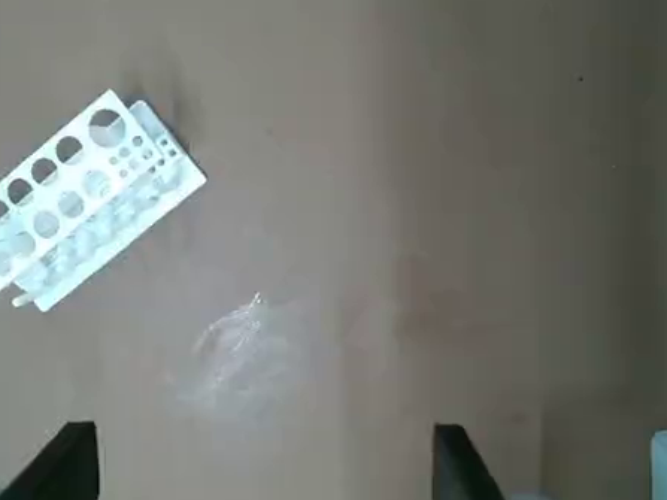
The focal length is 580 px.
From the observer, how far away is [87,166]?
46.6cm

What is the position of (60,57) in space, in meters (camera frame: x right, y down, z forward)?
(-0.266, -0.188, 0.545)

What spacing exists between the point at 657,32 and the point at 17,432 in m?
0.762

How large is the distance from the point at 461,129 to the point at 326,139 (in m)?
0.131

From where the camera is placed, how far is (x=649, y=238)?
0.583 metres

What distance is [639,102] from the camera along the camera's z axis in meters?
0.562

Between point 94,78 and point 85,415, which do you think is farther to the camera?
point 85,415

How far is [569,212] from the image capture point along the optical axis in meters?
0.578

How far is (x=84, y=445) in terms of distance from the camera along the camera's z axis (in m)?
0.130

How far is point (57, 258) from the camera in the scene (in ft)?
1.850

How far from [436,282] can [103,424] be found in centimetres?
38.3

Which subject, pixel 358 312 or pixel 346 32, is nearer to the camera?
pixel 346 32

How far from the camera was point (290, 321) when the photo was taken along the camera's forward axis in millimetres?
592

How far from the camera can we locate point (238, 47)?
54.7cm

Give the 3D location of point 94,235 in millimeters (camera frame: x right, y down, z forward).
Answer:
(-236, -15, 557)

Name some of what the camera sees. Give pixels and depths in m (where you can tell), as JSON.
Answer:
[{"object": "faint clear glint", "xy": [240, 345]}, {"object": "white rack", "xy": [57, 206], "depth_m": 0.470}]

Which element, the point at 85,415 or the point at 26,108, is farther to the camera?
the point at 85,415

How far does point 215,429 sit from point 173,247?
20.0cm
